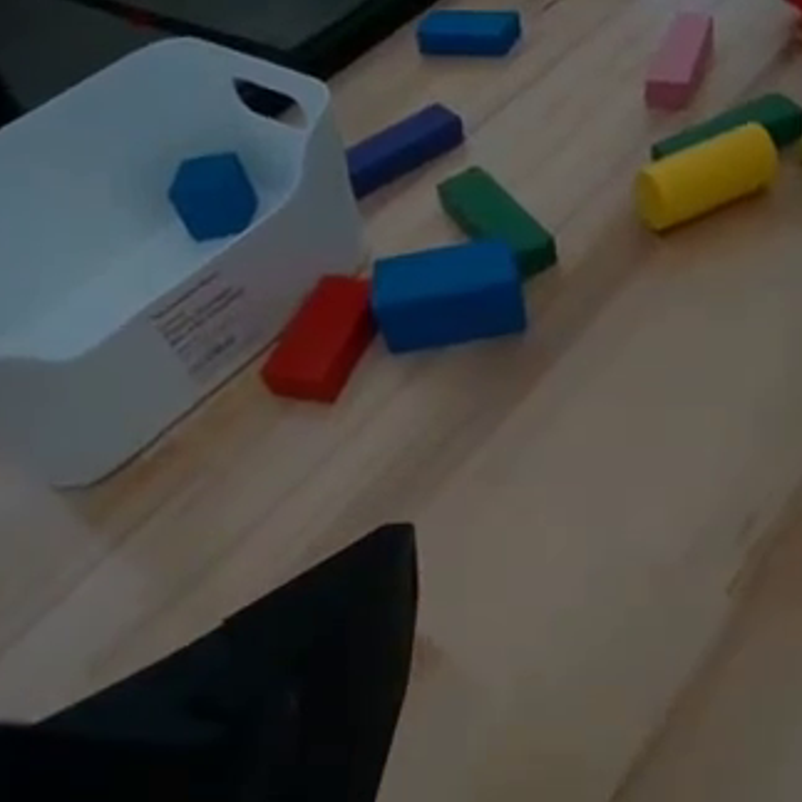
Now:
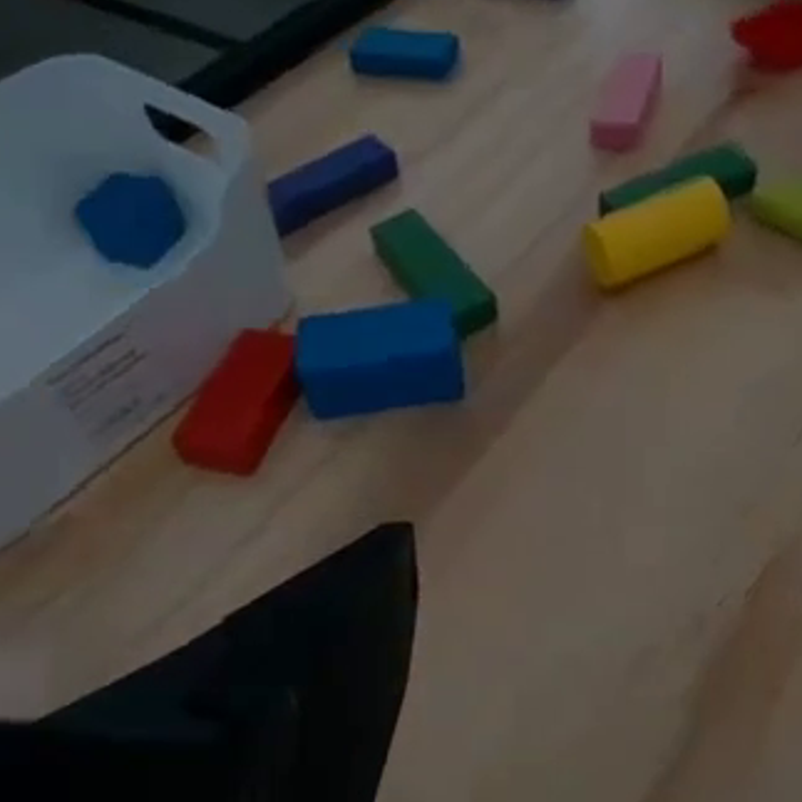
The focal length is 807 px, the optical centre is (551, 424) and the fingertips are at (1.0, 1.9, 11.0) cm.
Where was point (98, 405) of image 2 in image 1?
[196, 342]
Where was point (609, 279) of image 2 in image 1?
[662, 221]
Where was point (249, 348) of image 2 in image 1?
[329, 292]
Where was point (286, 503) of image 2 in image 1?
[362, 428]
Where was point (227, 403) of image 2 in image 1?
[310, 341]
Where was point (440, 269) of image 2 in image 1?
[502, 215]
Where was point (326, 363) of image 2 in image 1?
[400, 300]
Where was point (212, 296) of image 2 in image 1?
[296, 245]
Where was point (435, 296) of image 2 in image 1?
[498, 238]
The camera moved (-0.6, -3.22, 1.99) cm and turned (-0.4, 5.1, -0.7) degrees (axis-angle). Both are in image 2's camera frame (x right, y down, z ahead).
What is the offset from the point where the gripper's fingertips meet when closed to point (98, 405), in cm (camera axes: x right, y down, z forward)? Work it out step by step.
Match in image 1: (196, 342)
Lens distortion: small
Without the rotation = (196, 342) rotated by (0.4, -5.1, 0.7) degrees = (107, 327)
Disparity in y = 327 - 405 = -78 px
Pixels from centre = 327 - 424 = -97 px
Depth = (focal length · move down - pixels from centre · move ahead) / disparity = (807 · (-3.22) - (-97) · 1.99) / (-78) = (-2598.54 - (-193.03)) / (-78) = -2405.51 / (-78) = 30.8 cm
Right of the camera ≈ -17.4 cm
Down from the camera ≈ -0.7 cm
Offset = (right, down, depth) - fingertips = (-17.4, -0.7, 30.8) - (1.0, 1.9, 11.0) = (-18.4, -2.6, 19.8) cm
Would the fingertips close on that exact spot? no
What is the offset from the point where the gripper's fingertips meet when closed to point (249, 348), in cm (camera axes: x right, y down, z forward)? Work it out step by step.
Match in image 1: (329, 292)
Lens distortion: small
Without the rotation = (329, 292) rotated by (0.4, -5.1, 0.7) degrees = (251, 279)
Disparity in y = 279 - 348 = -69 px
Pixels from centre = 279 - 424 = -145 px
Depth = (focal length · move down - pixels from centre · move ahead) / disparity = (807 · (-3.22) - (-145) · 1.99) / (-69) = (-2598.54 - (-288.55)) / (-69) = -2309.99 / (-69) = 33.5 cm
Right of the camera = (x - centre x) · depth / focal length = (249 - 551) · 33.5 / 807 = -12.5 cm
Down from the camera = (y - centre y) · depth / focal length = (348 - 424) · 33.5 / 807 = -3.2 cm
Offset = (right, down, depth) - fingertips = (-12.5, -3.2, 33.5) - (1.0, 1.9, 11.0) = (-13.5, -5.1, 22.5) cm
Would the fingertips close on that exact spot? no
